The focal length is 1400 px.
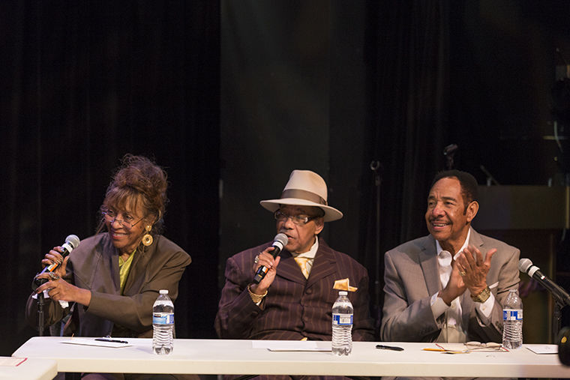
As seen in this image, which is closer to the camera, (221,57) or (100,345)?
(100,345)

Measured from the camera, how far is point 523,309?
10094 mm

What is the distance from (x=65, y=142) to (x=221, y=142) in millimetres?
1328

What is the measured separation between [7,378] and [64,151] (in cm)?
486

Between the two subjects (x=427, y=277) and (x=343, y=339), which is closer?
(x=343, y=339)

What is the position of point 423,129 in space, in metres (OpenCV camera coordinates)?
(1.04, -0.46, 10.57)

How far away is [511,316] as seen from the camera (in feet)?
20.5

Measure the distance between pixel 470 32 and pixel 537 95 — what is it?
2.71 ft

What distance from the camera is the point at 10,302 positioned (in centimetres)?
921

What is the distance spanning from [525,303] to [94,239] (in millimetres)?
3879

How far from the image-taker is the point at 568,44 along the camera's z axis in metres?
11.6

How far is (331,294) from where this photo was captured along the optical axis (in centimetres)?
764

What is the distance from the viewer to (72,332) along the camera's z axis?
7.37 meters

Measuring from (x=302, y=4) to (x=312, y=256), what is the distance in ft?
9.15

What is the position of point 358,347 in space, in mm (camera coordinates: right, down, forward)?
(330, 711, 6320)

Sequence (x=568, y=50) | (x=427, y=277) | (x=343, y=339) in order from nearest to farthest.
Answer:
(x=343, y=339) < (x=427, y=277) < (x=568, y=50)

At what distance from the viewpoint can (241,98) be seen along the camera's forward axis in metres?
10.3

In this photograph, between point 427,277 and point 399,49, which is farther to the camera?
point 399,49

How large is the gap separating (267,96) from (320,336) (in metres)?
3.20

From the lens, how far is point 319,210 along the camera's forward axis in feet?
26.1

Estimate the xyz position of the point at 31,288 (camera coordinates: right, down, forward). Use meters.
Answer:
(-1.68, 0.65, 9.29)

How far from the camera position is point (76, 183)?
9.63m

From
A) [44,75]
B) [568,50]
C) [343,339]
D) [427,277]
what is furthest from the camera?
[568,50]
